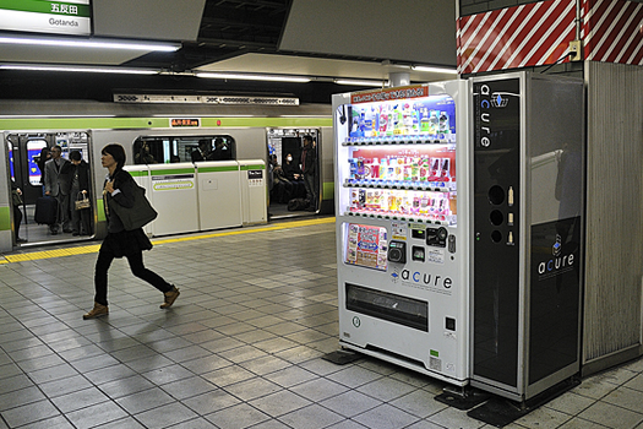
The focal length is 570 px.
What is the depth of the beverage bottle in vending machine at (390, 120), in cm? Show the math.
Edges: (392, 106), (389, 135)
Physical span ≈ 23.2 cm
Span in pixels = √((392 − 389)² + (135 − 106)²) = 29 px
Distance = focal length × physical span / span in pixels = 570 × 23.2 / 29 = 456.0 cm
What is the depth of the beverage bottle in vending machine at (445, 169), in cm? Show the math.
Edges: (447, 157), (446, 181)
Physical span ≈ 17.2 cm
Span in pixels = √((447 − 446)² + (181 − 157)²) = 24 px
Distance = focal length × physical span / span in pixels = 570 × 17.2 / 24 = 408.5 cm
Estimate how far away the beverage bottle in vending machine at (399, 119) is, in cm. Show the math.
Edges: (397, 104), (398, 134)
Physical span ≈ 23.9 cm
Span in pixels = √((398 − 397)² + (134 − 104)²) = 30 px
Distance = focal length × physical span / span in pixels = 570 × 23.9 / 30 = 454.1 cm
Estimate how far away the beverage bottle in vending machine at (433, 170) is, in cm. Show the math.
Edges: (436, 157), (433, 181)
Physical span ≈ 17.7 cm
Span in pixels = √((436 − 433)² + (181 − 157)²) = 24 px
Distance = focal length × physical span / span in pixels = 570 × 17.7 / 24 = 420.4 cm
